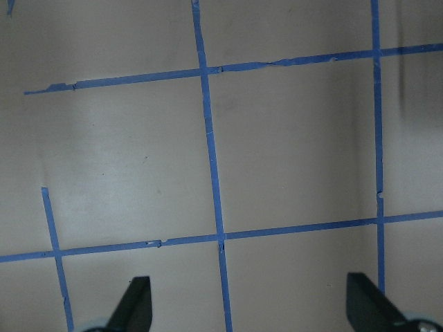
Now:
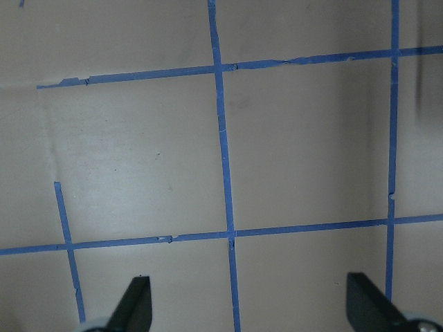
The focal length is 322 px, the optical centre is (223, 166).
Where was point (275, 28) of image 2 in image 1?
[258, 31]
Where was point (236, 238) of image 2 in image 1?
[226, 241]
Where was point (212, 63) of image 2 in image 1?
[197, 67]
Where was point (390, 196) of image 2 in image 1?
[378, 194]
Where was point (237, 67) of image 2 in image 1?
[222, 70]
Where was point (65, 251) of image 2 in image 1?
[53, 258]
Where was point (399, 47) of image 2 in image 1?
[381, 47]
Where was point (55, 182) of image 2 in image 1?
[43, 188]
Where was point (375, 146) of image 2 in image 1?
[361, 146]
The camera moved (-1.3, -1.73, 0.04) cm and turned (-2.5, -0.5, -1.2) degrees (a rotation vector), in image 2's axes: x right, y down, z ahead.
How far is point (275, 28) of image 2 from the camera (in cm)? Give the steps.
Same point in image 1: (258, 31)
Lens distortion: small
Without the rotation = (258, 31) rotated by (2.5, 0.5, 1.2) degrees = (265, 15)
Shift in y = 15 − 28 = -13 px
Pixels from centre = 15 − 166 = -151 px
Depth = (focal length × move down − pixels from centre × move ahead) ÷ shift = (322 × (-1.73) − (-151) × 0.04) ÷ (-13) = (-557.06 − (-6.04)) ÷ (-13) = -551.02 ÷ (-13) = 42.4 cm
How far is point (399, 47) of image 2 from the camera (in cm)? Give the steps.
Same point in image 1: (381, 47)
Lens distortion: small
Without the rotation = (381, 47) rotated by (2.5, 0.5, 1.2) degrees = (390, 34)
Shift in y = 34 − 47 = -13 px
Pixels from centre = 34 − 166 = -132 px
Depth = (focal length × move down − pixels from centre × move ahead) ÷ shift = (322 × (-1.73) − (-132) × 0.04) ÷ (-13) = (-557.06 − (-5.28)) ÷ (-13) = -551.78 ÷ (-13) = 42.4 cm
